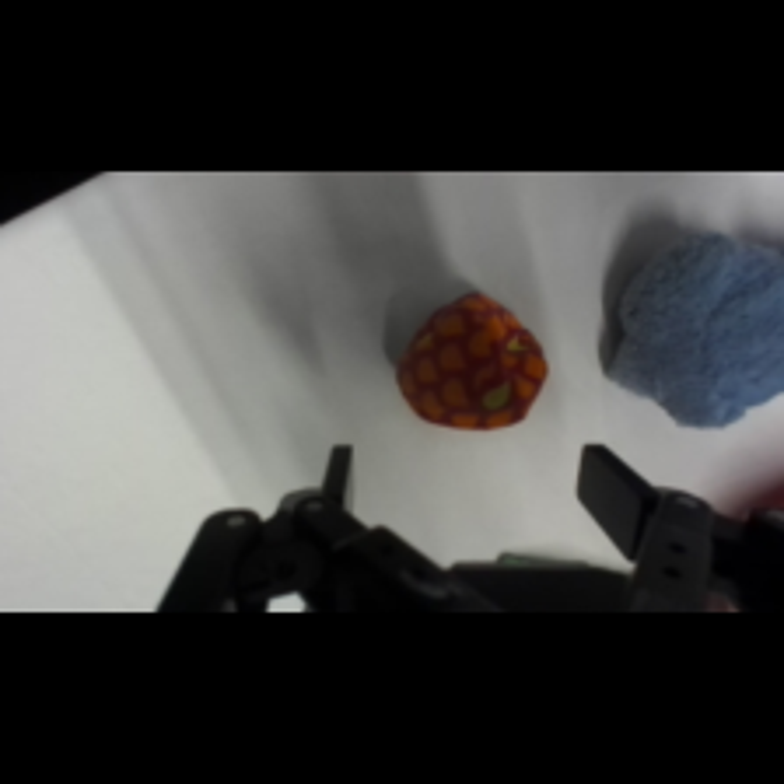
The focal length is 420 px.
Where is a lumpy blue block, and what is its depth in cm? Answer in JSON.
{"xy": [705, 323], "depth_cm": 17.4}
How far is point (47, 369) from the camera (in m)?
0.22
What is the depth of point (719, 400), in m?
0.18
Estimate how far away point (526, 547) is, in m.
0.27
